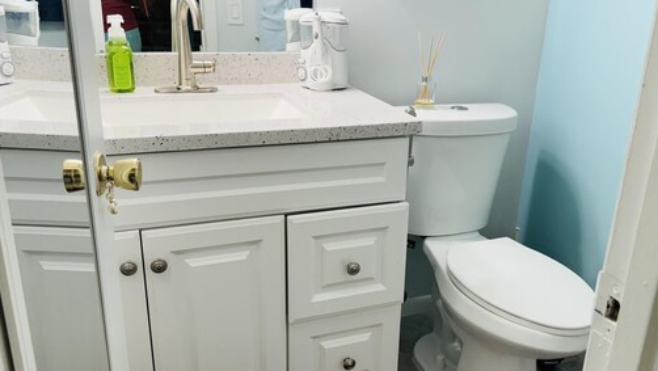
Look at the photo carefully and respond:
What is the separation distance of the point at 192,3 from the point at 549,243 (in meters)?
1.40

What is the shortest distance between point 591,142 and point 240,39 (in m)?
1.11

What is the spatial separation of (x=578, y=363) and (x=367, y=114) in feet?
3.98

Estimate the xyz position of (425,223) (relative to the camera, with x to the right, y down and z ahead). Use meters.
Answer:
(0.29, 0.12, 1.71)

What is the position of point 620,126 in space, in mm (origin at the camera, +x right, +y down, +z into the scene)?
(844, -171, 1609)

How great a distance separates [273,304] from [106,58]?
78 centimetres

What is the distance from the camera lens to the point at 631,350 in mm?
462

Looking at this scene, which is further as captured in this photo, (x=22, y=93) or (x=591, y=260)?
(x=591, y=260)

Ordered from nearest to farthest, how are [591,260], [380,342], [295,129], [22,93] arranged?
[22,93] < [295,129] < [380,342] < [591,260]

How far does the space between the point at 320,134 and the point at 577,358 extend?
133 centimetres

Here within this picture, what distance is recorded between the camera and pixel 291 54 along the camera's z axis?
5.60ft

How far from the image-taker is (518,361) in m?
1.53

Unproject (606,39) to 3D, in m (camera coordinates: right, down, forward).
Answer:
(0.82, -0.43, 1.66)

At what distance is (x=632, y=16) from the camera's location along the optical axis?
1.55m

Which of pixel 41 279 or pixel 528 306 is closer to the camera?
pixel 41 279

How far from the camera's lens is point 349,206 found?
1.34 meters

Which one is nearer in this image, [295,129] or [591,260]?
[295,129]

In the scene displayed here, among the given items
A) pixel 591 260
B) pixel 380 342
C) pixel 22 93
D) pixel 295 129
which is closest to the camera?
pixel 22 93

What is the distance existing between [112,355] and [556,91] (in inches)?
63.3

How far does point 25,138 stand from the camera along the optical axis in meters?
0.62

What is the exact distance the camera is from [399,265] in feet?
4.67

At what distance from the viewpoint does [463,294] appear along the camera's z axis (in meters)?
1.48

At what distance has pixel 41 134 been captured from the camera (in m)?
0.66
